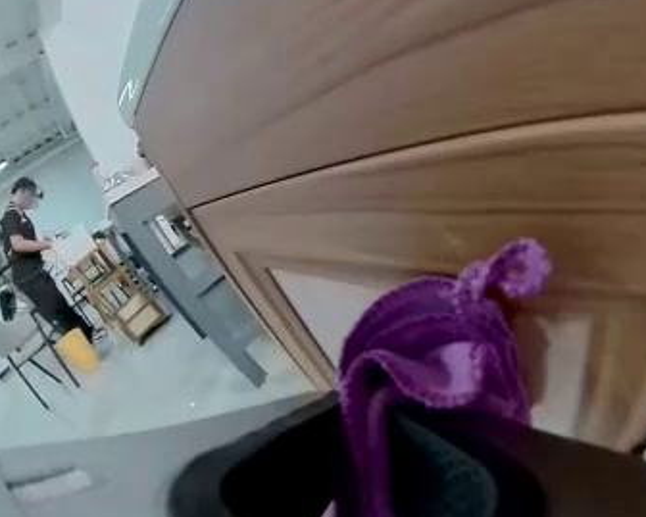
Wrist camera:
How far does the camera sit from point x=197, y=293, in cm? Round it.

About 90 centimetres from the camera.

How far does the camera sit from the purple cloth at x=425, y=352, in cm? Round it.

About 10 centimetres from the camera.

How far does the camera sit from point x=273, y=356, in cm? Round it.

About 113 centimetres from the camera.

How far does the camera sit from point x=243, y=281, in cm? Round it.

About 23 centimetres from the camera.

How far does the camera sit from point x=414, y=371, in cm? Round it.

About 9 centimetres from the camera.

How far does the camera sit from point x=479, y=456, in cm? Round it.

About 6 centimetres from the camera.

